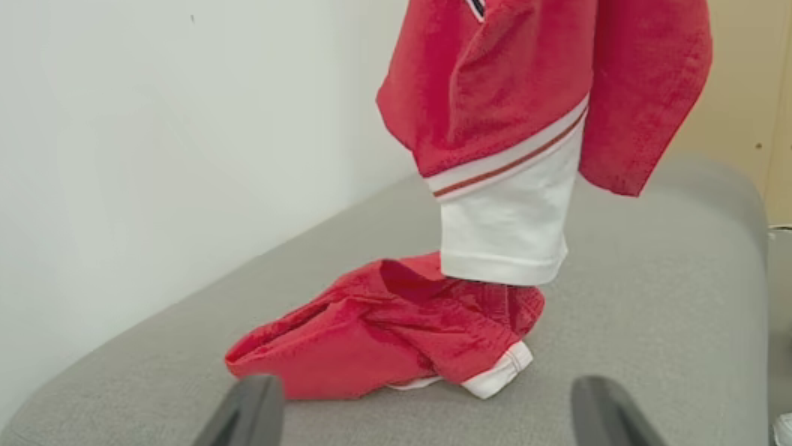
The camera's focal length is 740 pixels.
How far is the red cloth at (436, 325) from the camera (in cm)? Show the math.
Real span ~ 17.9 cm
Edges: (262, 327), (534, 324)
Span in pixels = sqrt((534 - 262)**2 + (327 - 324)**2) = 272 px
Distance from the camera = focal length * real span / span in pixels = 740 * 17.9 / 272 = 48.7 cm
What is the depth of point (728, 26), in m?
1.81
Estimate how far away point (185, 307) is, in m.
0.68
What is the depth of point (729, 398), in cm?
53.2
